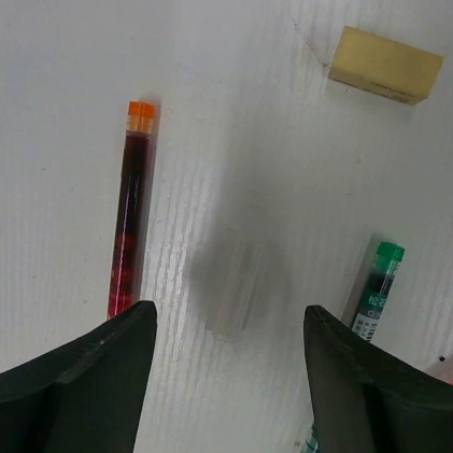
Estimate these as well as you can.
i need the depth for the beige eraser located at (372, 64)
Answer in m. 0.129 metres.
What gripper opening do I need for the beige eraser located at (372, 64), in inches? My estimate is 0.6 inches.
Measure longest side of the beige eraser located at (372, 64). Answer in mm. 32 millimetres, roughly.
